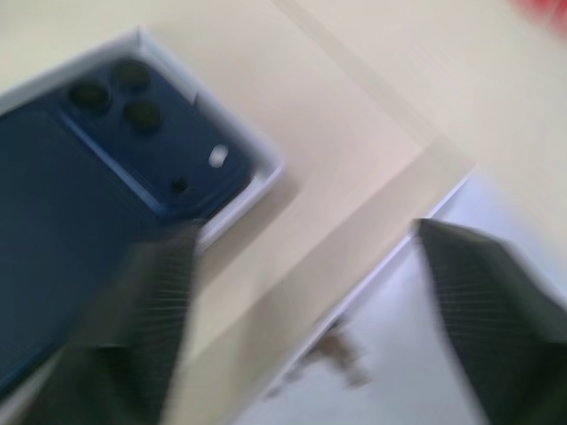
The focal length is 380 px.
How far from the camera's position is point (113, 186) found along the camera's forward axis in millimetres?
138

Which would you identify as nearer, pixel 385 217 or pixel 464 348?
pixel 464 348

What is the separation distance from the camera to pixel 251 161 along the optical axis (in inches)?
6.14

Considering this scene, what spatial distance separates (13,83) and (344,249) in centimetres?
17.3

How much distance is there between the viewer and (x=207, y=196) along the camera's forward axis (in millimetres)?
145

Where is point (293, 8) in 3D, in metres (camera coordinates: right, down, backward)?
(0.007, -0.131, -0.235)

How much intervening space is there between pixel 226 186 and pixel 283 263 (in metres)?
0.042

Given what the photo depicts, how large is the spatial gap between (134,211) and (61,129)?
0.045m

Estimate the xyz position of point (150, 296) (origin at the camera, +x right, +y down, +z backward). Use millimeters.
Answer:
(-24, 15, -66)

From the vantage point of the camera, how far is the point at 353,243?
6.93 inches

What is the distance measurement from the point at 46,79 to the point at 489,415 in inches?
7.19

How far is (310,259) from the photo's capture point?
0.167m

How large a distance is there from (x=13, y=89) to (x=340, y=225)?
0.488ft

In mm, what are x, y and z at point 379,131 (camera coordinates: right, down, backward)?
(54, -46, -210)

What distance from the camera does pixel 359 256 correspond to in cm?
17.4

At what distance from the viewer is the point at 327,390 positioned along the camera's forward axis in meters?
0.145

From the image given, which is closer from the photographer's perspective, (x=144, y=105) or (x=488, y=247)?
(x=488, y=247)

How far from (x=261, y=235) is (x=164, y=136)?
0.059 metres

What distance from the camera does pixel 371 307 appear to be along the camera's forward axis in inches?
6.50

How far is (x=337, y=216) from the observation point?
0.588ft

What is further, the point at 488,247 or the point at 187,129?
the point at 187,129
